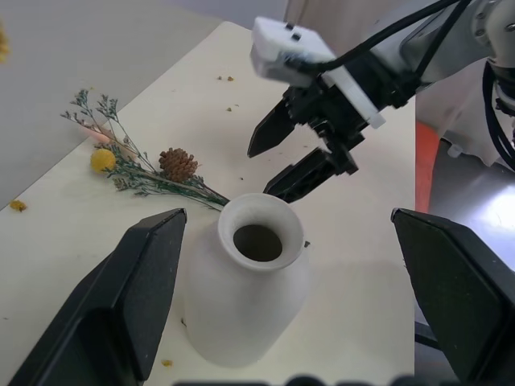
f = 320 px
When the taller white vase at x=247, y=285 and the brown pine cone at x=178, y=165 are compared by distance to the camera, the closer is the taller white vase.
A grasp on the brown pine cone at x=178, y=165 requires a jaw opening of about 3.8 cm.
